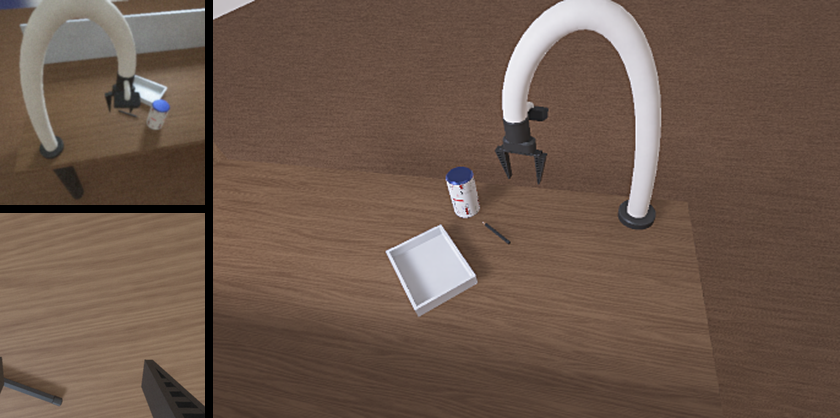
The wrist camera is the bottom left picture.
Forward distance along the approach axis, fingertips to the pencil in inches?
4.4 inches
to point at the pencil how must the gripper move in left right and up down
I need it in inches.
Left by 1.8 inches, then down by 3.4 inches
